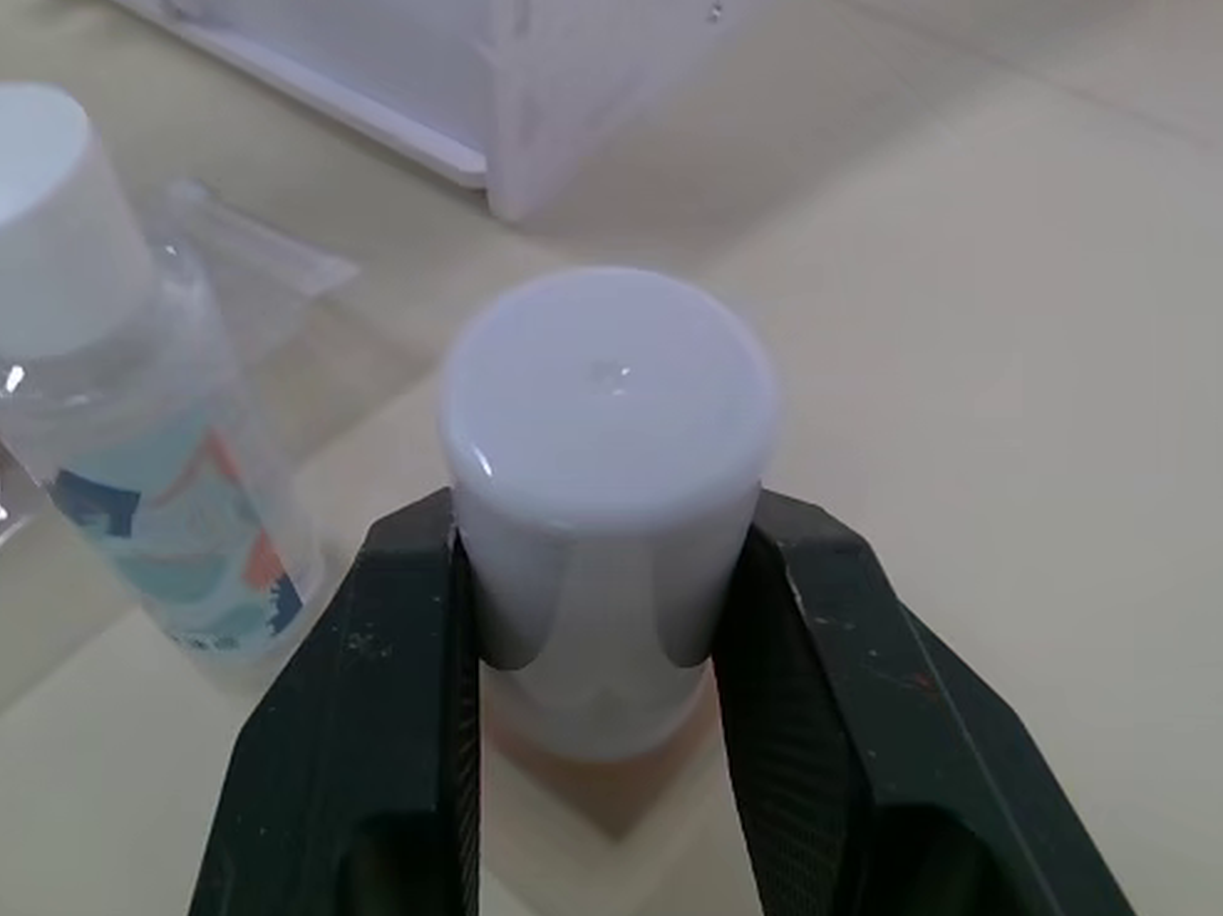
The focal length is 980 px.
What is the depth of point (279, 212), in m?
0.23
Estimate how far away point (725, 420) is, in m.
0.07
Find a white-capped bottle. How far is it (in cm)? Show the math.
Location: (606, 490)
Edge pixels: (453, 492), (746, 534)
Span in the image = sqrt((746 - 453)^2 + (534 - 492)^2) = 296 px
True span ≈ 2.3 cm
Depth = focal length * true span / span in the image = 980 * 2.3 / 296 = 7.6 cm
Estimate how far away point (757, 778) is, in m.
0.08
